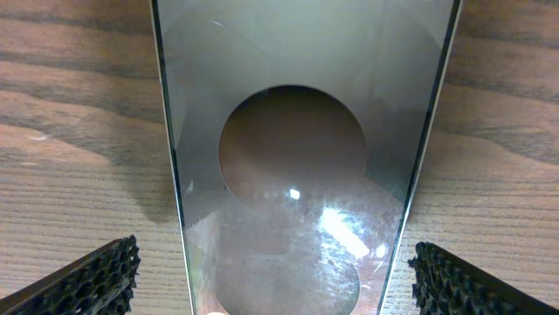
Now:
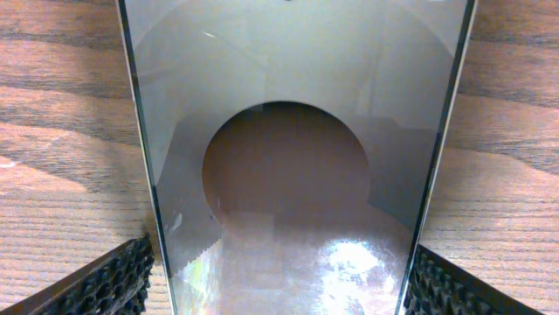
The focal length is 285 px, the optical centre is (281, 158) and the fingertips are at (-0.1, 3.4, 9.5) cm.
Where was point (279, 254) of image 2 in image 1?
[284, 222]
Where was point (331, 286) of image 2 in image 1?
[330, 252]
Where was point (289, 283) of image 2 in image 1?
[292, 250]
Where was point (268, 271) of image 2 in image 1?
[274, 238]
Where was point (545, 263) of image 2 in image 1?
[518, 238]
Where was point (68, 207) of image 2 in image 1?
[93, 178]
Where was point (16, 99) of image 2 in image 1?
[51, 78]
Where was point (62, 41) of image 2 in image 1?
[95, 26]
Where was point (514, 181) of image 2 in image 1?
[494, 163]
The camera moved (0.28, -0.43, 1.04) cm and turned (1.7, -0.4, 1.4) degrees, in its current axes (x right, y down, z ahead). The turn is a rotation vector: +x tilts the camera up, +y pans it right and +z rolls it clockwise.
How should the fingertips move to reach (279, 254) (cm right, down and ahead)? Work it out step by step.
In image 1: (284, 222)
Lens distortion: small
With the camera's turn undone = (284, 222) rotated by (-1.7, 0.4, -1.4) degrees = (288, 231)
Parallax in y = 231 - 254 = -23 px
Pixels from centre = 231 - 158 = 73 px
Depth = (focal length * move down - pixels from centre * move ahead) / parallax = (285 * (-0.43) - 73 * 1.04) / (-23) = (-122.55 - 75.92) / (-23) = -198.47 / (-23) = 8.6 cm
Right of the camera = (x - centre x) * depth / focal length = (279 - 281) * 8.6 / 285 = -0.1 cm
Down from the camera = (y - centre y) * depth / focal length = (254 - 158) * 8.6 / 285 = 2.9 cm
From the fingertips = (right, down, depth) - fingertips = (-0.1, 2.9, 8.6) - (-0.1, 3.4, 9.5) = (0.0, -0.5, -0.9) cm
Between the fingers? yes
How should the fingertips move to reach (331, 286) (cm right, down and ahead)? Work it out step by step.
In image 1: (330, 252)
Lens distortion: small
With the camera's turn undone = (330, 252) rotated by (-1.7, 0.4, -1.4) degrees = (335, 260)
Parallax in y = 260 - 286 = -26 px
Pixels from centre = 260 - 158 = 102 px
Depth = (focal length * move down - pixels from centre * move ahead) / parallax = (285 * (-0.43) - 102 * 1.04) / (-26) = (-122.55 - 106.08) / (-26) = -228.63 / (-26) = 8.8 cm
Right of the camera = (x - centre x) * depth / focal length = (331 - 281) * 8.8 / 285 = 1.5 cm
Down from the camera = (y - centre y) * depth / focal length = (286 - 158) * 8.8 / 285 = 4.0 cm
From the fingertips = (right, down, depth) - fingertips = (1.5, 4.0, 8.8) - (-0.1, 3.4, 9.5) = (1.6, 0.6, -0.7) cm
Between the fingers? yes
